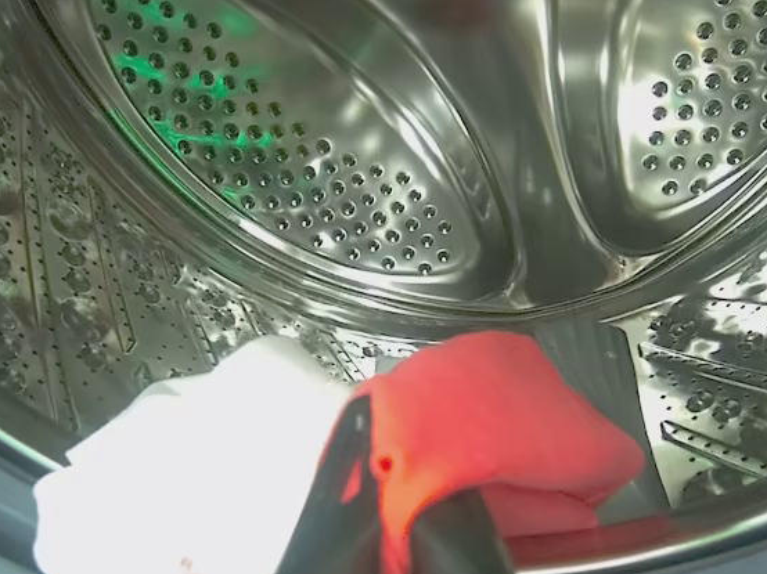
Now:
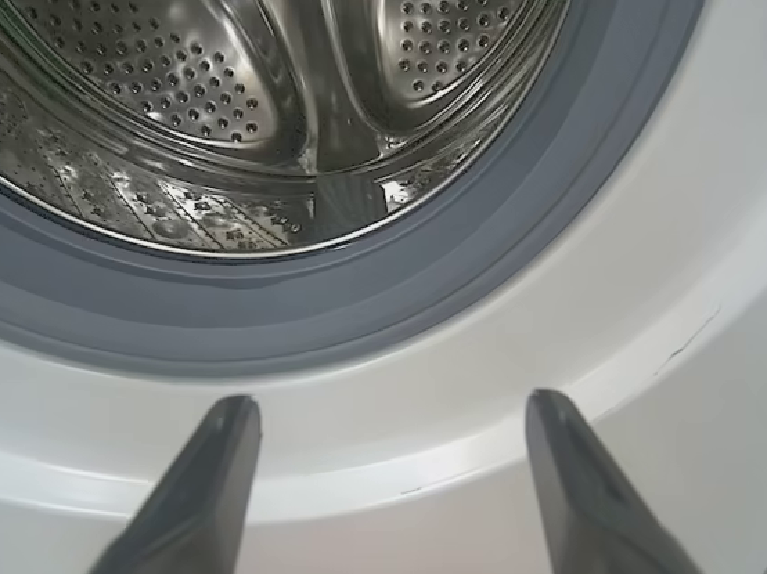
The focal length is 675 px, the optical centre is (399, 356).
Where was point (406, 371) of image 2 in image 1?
out of view
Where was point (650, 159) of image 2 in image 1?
out of view
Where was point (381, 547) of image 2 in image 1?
out of view
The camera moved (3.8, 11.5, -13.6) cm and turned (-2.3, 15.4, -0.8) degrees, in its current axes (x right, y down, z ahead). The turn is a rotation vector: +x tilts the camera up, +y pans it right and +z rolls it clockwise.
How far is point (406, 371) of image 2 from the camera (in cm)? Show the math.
Match in image 1: out of view, so can't triangulate
Depth: about 31.3 cm
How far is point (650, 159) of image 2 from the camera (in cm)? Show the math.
Match in image 1: out of view, so can't triangulate
Depth: about 25.5 cm
